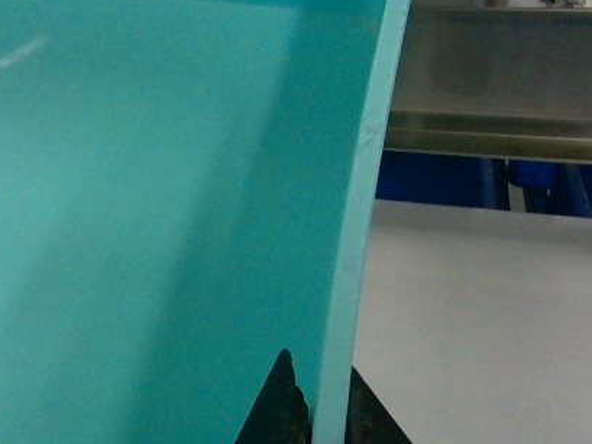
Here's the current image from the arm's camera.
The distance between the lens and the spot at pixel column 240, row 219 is 0.200 m.
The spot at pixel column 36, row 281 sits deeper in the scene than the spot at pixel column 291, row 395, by 0.110 m.
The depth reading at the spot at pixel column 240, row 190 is 0.203 m.
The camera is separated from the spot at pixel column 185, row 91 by 0.215 m.
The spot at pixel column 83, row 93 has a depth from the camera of 0.214 m.
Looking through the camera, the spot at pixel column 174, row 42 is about 0.221 m away.
